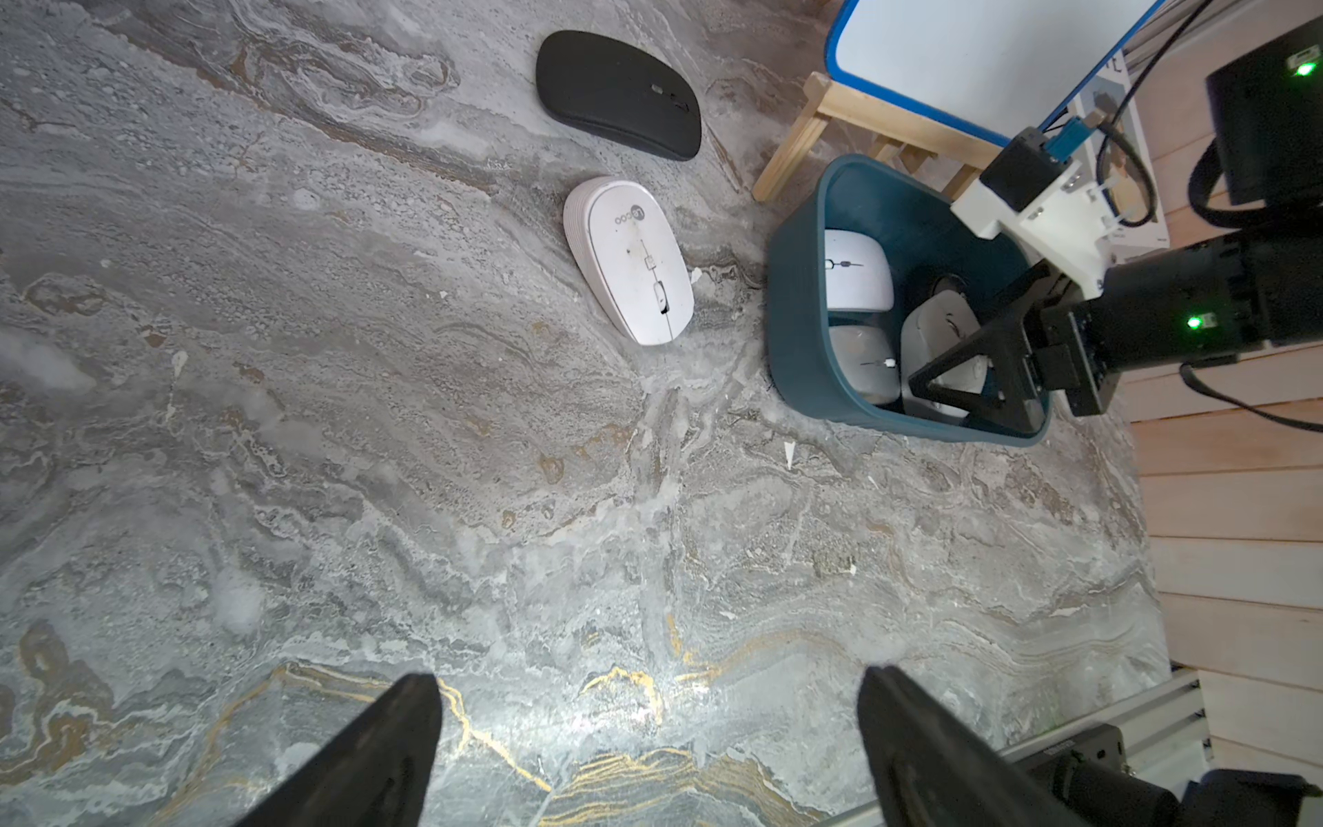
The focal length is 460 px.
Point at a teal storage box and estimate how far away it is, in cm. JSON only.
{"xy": [865, 199], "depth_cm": 33.2}
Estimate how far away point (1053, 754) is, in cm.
37.8
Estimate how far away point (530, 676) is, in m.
0.229
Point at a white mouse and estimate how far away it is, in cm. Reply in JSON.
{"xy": [617, 228], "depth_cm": 25.5}
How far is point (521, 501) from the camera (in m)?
0.240
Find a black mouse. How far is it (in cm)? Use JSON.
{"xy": [608, 90], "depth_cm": 27.8}
